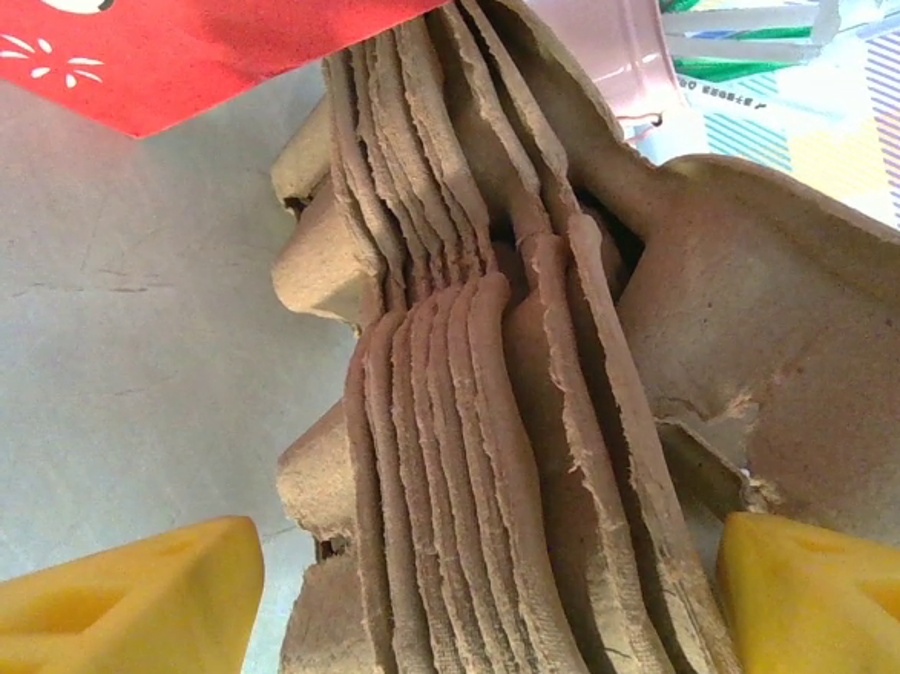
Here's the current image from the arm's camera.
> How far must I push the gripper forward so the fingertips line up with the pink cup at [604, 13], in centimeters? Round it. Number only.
28
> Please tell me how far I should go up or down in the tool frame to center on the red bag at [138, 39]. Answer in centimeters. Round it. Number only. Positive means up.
7
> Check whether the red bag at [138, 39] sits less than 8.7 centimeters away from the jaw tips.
Nope
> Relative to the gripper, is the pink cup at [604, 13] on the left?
Nope
